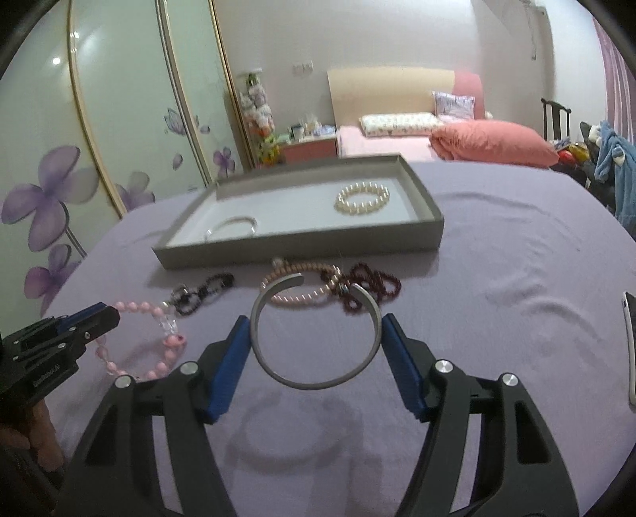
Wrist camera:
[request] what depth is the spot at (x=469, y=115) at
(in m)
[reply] about 1.571 m
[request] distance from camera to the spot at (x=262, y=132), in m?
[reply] about 1.898 m
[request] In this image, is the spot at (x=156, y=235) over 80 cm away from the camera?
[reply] nope
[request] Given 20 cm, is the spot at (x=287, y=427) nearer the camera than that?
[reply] yep
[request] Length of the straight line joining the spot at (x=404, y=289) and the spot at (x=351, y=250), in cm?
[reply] about 6.2 cm
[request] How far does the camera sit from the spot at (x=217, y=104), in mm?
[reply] about 1557 mm
